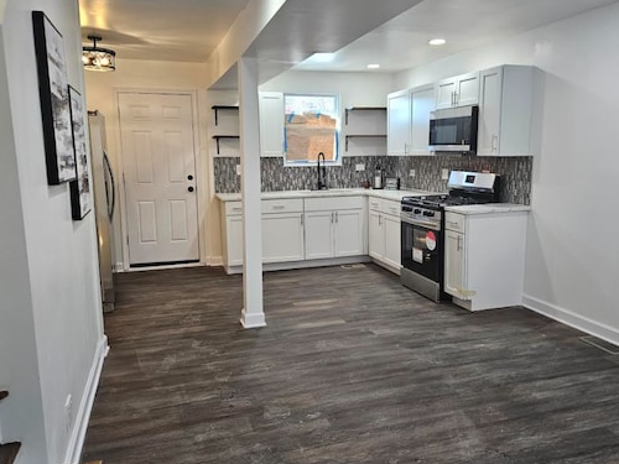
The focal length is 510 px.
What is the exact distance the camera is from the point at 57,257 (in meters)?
2.32

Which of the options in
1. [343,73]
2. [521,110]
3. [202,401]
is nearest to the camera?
[202,401]

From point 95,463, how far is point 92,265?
62.9 inches

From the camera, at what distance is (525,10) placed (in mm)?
3670

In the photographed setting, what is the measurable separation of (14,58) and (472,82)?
3834mm

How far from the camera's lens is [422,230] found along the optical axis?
493 centimetres

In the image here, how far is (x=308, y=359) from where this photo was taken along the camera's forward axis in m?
3.53

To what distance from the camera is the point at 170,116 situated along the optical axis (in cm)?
626

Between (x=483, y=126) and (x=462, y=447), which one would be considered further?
(x=483, y=126)

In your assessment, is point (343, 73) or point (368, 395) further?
point (343, 73)

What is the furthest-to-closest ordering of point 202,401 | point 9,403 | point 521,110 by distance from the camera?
1. point 521,110
2. point 202,401
3. point 9,403

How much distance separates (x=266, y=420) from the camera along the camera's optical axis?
108 inches

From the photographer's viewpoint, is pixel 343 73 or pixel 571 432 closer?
pixel 571 432

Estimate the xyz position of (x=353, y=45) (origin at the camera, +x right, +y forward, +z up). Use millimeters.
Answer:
(421, 4786, 1778)

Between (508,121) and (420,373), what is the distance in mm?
2353

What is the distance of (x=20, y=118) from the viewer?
1.84 metres

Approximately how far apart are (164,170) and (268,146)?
4.27 feet

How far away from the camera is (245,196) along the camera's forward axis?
407 centimetres

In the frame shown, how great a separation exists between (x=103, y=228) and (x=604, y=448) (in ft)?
14.2

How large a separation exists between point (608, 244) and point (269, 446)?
287 cm

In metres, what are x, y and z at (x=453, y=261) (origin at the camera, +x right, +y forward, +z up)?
(1.31, 4.52, -0.27)

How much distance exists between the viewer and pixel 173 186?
637cm

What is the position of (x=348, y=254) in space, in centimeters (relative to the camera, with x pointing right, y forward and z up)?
(49, 633, -28)
